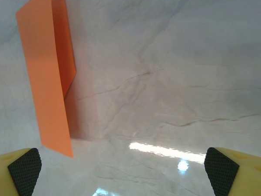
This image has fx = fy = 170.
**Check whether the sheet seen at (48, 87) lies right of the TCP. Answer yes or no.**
no

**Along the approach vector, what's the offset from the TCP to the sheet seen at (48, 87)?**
The sheet seen at (48, 87): 12.2 cm.

